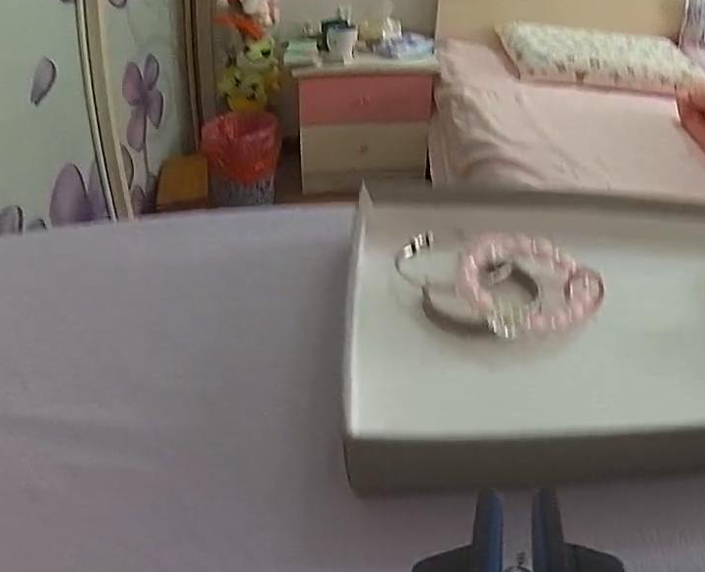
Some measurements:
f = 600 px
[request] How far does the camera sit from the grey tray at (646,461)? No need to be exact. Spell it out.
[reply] two hundred twelve millimetres
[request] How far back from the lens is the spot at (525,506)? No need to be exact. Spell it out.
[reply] two hundred fifteen millimetres
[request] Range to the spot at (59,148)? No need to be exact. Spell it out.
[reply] one thousand one hundred ninety-one millimetres
